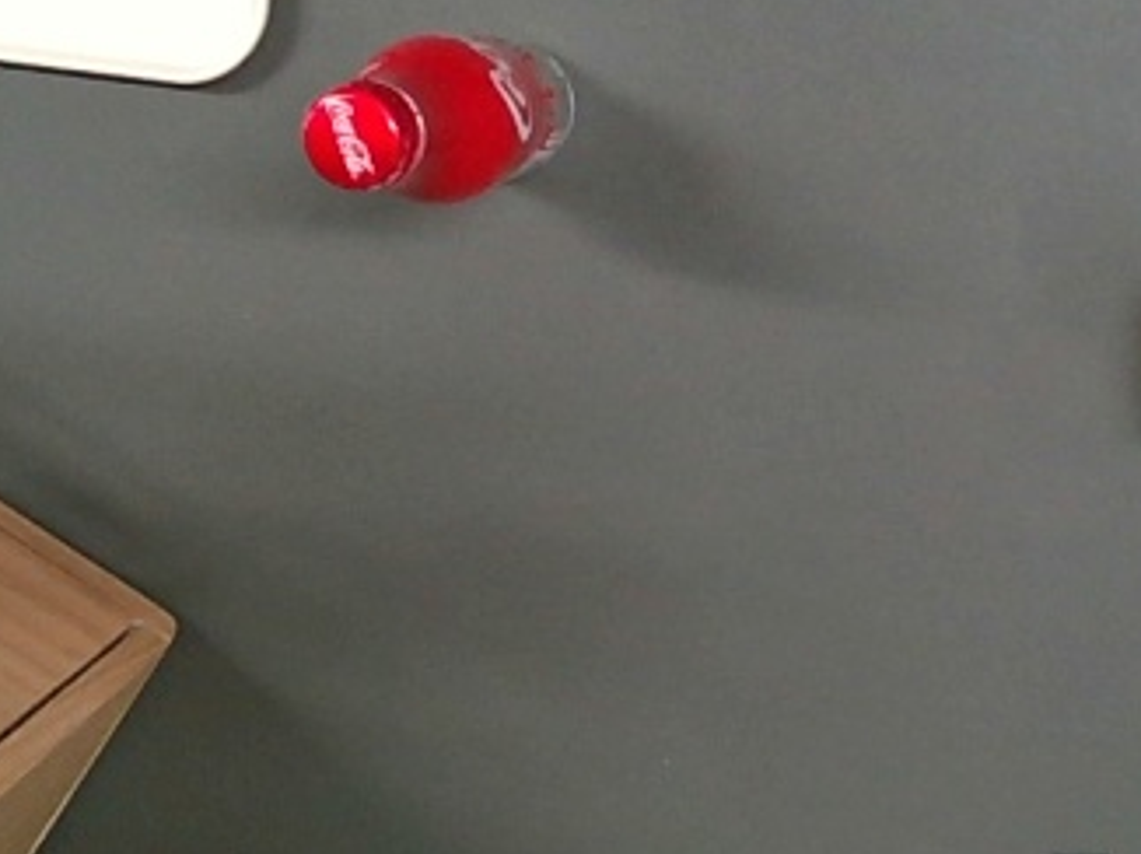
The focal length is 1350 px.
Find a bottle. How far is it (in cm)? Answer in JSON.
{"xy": [442, 120], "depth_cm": 37.8}
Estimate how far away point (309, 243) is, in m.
0.533
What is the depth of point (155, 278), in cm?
54.0
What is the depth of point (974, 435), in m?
0.543
